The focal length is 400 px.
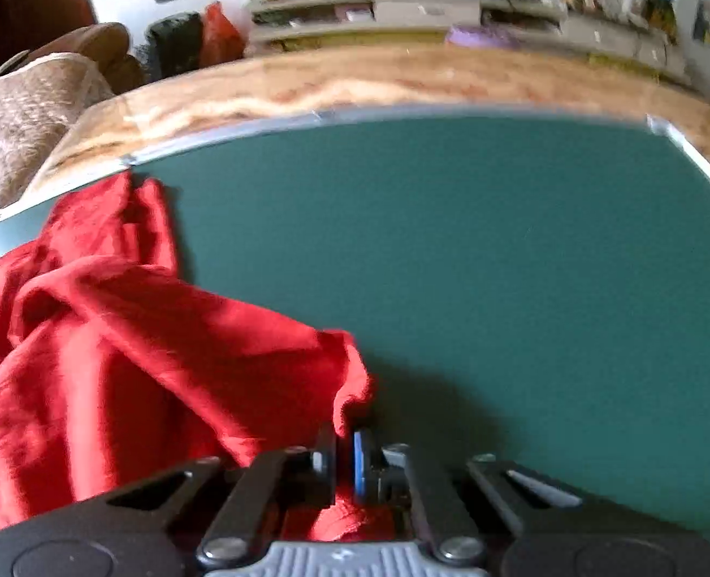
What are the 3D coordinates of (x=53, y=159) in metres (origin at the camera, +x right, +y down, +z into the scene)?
(-0.381, -0.178, 0.390)

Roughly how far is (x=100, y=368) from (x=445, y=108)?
1.096 ft

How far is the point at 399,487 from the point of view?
92 mm

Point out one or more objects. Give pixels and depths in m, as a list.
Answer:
- green mat (502, 256): 0.221 m

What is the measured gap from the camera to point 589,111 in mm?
360

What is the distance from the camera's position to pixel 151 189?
0.895 ft

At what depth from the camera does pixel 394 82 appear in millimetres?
408

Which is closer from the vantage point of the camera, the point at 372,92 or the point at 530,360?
the point at 530,360

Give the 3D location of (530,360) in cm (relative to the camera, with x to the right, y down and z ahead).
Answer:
(8.5, 3.3, 17.9)

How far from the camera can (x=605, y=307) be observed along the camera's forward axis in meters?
0.197

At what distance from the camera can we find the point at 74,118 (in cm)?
80.4

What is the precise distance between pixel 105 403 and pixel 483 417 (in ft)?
0.525

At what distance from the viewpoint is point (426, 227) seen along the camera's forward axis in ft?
0.772

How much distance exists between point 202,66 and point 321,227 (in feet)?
5.925

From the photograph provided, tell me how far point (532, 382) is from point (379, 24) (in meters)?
1.810

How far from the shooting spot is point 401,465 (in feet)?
0.317

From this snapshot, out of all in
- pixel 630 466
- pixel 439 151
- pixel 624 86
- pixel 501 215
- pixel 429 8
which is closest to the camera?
pixel 630 466

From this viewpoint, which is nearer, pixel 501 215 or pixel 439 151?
pixel 501 215
